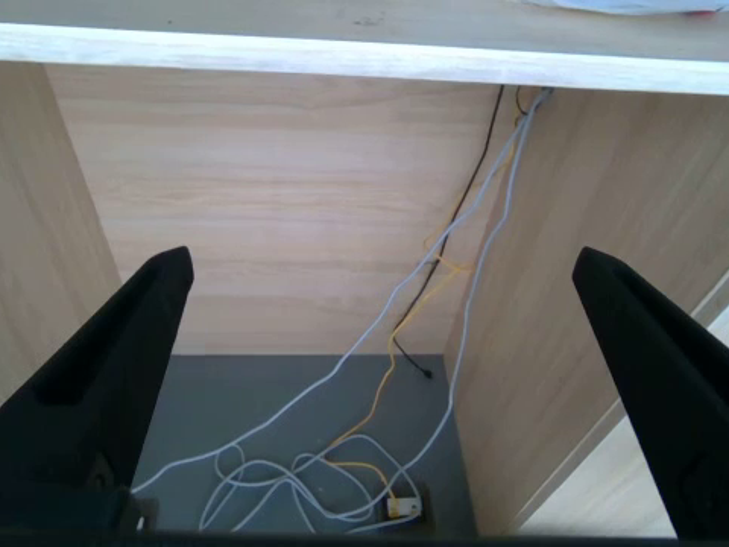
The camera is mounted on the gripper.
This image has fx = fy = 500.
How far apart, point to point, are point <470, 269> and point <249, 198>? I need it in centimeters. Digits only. 48.8
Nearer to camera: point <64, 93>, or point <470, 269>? point <64, 93>
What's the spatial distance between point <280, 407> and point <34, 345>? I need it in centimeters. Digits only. 57.5
